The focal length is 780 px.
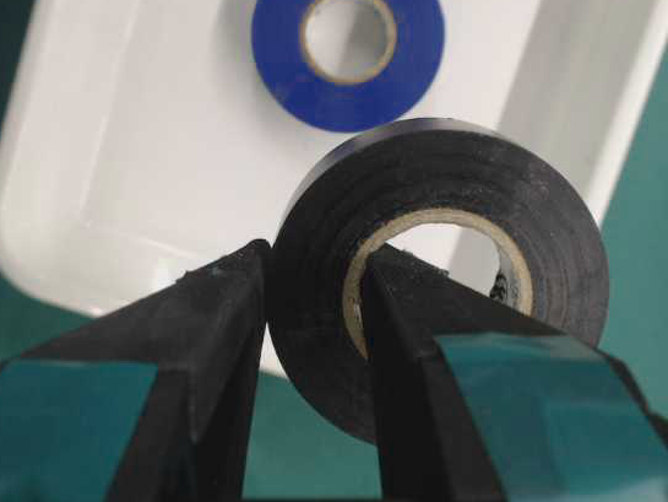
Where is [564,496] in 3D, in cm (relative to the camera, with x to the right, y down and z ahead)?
(2.4, 2.6, 8.3)

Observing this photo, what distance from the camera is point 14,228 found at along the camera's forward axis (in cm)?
29.5

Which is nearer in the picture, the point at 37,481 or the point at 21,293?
the point at 37,481

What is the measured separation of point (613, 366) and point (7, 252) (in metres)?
0.253

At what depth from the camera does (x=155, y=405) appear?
9.2 cm

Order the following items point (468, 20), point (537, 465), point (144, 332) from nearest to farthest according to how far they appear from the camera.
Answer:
point (537, 465)
point (144, 332)
point (468, 20)

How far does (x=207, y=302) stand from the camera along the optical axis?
125mm

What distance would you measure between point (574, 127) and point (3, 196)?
221 millimetres

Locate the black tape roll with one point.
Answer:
(438, 264)

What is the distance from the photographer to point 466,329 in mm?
110

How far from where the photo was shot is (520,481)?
3.24 inches

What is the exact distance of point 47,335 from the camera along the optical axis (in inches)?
4.19

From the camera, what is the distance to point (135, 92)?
0.321 meters

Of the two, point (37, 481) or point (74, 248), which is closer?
point (37, 481)

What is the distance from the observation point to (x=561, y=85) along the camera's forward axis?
32.0 centimetres

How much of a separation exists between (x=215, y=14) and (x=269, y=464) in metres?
0.197

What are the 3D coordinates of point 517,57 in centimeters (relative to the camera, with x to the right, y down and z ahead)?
(7.6, -8.0, 32.3)

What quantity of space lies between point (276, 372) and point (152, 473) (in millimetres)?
218
